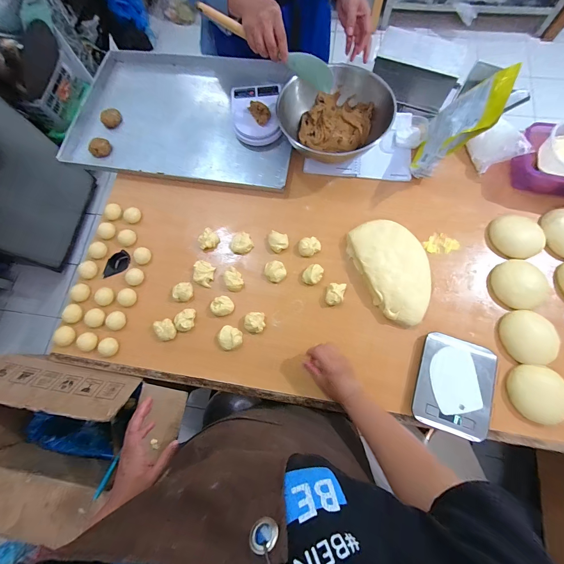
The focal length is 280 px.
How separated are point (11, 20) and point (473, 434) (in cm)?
194.0

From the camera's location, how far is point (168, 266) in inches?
25.55

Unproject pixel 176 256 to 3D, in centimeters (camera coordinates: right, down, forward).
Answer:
(-24.9, -6.1, 65.3)

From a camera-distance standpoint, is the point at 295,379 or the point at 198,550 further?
the point at 295,379

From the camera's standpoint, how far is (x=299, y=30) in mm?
734

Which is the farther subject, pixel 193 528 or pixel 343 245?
pixel 343 245

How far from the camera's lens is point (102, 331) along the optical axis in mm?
590

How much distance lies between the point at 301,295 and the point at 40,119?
1.460 meters

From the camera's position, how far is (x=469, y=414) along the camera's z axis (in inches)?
19.89

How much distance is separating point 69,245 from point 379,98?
156.2 cm

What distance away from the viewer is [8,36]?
106.7 cm

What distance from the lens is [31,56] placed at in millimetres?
1115

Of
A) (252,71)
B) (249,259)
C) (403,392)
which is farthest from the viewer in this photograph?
(252,71)

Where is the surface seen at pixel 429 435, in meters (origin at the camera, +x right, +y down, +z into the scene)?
(0.403, 0.418, 0.754)

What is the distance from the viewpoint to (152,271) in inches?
25.22

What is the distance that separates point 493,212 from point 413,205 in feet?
0.589

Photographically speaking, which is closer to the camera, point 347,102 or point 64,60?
point 347,102

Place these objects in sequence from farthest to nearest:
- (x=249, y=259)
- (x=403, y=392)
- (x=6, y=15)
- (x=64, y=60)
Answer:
1. (x=64, y=60)
2. (x=6, y=15)
3. (x=249, y=259)
4. (x=403, y=392)

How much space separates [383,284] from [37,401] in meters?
0.712

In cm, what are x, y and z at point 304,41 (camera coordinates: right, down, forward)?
(6.2, -65.6, 75.5)

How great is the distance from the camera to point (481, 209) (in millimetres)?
641

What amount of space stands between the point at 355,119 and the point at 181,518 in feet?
2.548

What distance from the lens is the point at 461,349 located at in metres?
0.531
